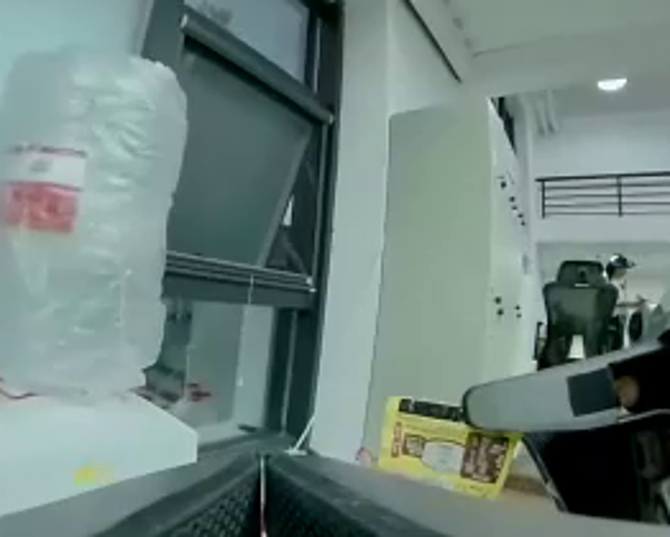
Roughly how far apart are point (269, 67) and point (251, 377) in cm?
142.2

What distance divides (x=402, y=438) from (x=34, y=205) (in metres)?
0.44

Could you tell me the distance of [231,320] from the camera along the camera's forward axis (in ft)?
5.65

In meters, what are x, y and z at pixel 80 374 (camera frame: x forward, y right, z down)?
(0.384, -0.297, 0.129)

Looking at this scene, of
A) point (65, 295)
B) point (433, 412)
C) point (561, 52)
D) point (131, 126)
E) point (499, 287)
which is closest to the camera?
point (433, 412)

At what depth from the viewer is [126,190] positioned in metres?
0.42

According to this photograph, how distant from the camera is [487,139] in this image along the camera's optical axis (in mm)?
1506

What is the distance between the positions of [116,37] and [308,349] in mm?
1463

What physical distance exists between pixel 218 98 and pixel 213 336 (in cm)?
100.6

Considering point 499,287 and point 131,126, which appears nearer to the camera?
point 131,126

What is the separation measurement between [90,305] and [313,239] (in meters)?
1.44

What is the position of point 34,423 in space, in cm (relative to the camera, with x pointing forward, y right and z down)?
(35.7, -35.4, 19.1)

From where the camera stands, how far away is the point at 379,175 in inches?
67.82

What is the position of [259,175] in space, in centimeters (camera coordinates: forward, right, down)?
(159.3, -31.4, -40.1)

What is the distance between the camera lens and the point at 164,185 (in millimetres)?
495

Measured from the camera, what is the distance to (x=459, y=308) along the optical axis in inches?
57.79

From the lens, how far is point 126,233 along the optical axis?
1.388 ft

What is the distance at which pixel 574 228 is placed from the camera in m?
7.24

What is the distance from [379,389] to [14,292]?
1442 mm

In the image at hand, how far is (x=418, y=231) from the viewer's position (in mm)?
1604

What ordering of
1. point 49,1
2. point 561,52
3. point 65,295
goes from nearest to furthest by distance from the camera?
1. point 65,295
2. point 49,1
3. point 561,52

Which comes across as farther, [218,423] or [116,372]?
[218,423]

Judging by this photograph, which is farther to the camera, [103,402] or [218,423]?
[218,423]
